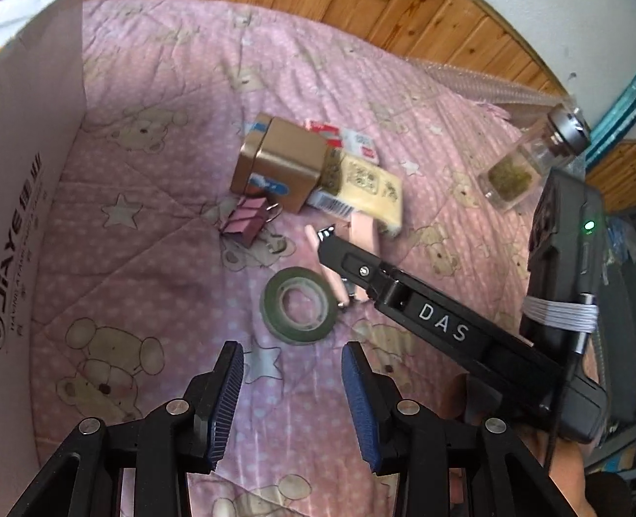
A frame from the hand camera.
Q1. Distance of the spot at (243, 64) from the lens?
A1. approx. 28.3 cm

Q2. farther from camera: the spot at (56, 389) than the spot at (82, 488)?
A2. yep

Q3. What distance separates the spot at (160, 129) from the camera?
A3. approx. 20.1 cm

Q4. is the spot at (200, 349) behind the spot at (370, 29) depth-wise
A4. nope

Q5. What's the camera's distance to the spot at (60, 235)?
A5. approx. 13.7 cm

